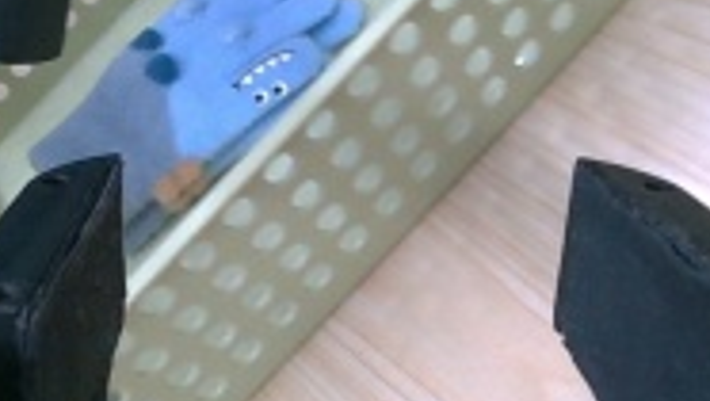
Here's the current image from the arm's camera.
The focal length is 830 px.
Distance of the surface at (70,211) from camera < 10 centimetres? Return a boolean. True
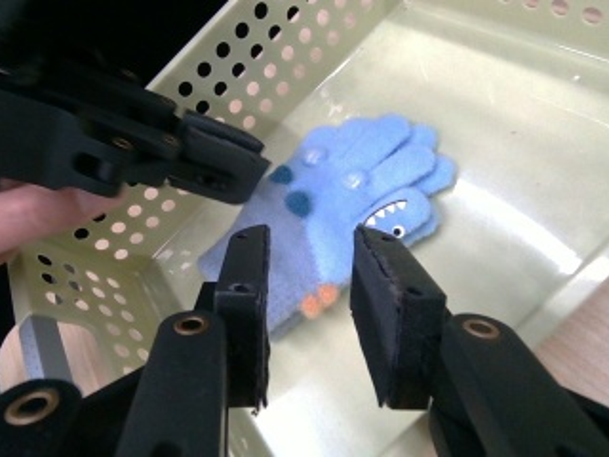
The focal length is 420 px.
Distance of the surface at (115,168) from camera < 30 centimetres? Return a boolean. True
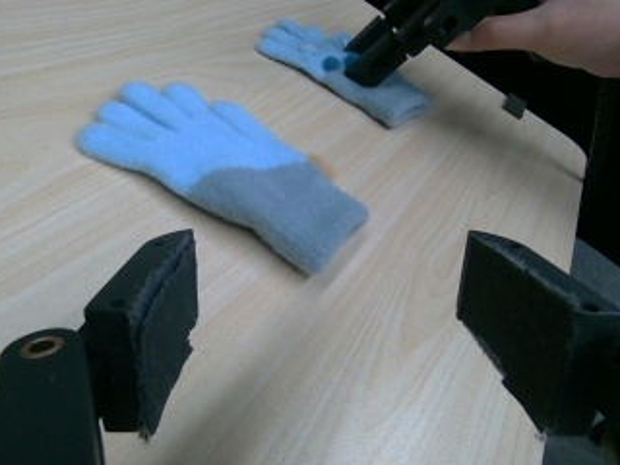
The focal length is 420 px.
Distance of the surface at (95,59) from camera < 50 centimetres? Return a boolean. True
